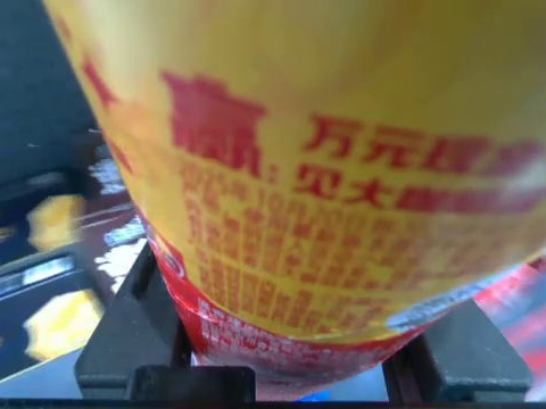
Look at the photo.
| point <13, 335> z distance from camera | 0.33 meters. |
| depth at point <9, 277> | 0.32 meters. |
| range to point <64, 83> | 0.43 meters. |
| line length point <9, 277> to point <64, 83> | 0.24 meters. |
| point <56, 167> depth | 0.47 meters. |
| point <79, 149> observed depth | 0.43 meters. |
| spatial distance point <13, 335> to point <1, 248> | 0.17 meters. |
| distance point <56, 167> to point <79, 149> | 0.07 meters. |
